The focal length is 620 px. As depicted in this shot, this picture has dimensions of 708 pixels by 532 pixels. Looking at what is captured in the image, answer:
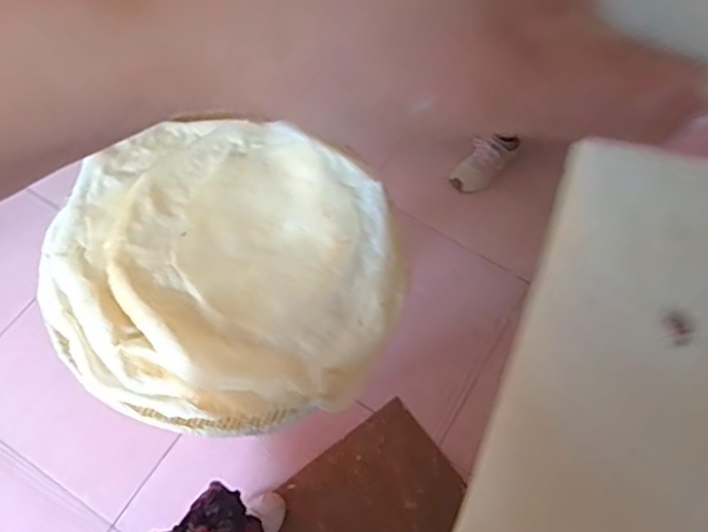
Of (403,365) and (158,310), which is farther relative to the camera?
(403,365)

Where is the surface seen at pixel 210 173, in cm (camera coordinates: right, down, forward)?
(-23.0, -14.9, 99.2)

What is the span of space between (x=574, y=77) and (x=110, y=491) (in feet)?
4.717

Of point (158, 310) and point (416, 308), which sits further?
point (416, 308)

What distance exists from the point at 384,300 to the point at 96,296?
1.374 ft

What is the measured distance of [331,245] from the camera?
0.946 m

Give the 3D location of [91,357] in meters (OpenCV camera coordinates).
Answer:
(-0.360, 0.126, 0.848)

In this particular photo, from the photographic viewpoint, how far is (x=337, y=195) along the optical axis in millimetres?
969

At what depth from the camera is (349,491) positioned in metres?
1.315

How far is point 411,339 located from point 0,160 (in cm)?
125.6

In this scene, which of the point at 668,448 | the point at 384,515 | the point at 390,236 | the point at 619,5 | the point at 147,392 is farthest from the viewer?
the point at 384,515

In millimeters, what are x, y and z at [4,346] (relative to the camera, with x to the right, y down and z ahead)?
(-815, 188, 1439)

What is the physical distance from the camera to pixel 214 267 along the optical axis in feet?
3.032

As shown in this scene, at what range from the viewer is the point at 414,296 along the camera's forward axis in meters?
1.391

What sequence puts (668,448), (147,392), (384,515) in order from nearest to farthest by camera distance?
(668,448)
(147,392)
(384,515)

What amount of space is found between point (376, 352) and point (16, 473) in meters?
0.963

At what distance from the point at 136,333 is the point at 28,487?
29.58 inches

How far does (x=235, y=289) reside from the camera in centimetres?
91.2

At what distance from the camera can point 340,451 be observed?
4.446 ft

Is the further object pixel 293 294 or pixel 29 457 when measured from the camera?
pixel 29 457

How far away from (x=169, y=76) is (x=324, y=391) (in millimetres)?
765

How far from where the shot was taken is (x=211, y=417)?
857 millimetres

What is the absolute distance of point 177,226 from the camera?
951 millimetres
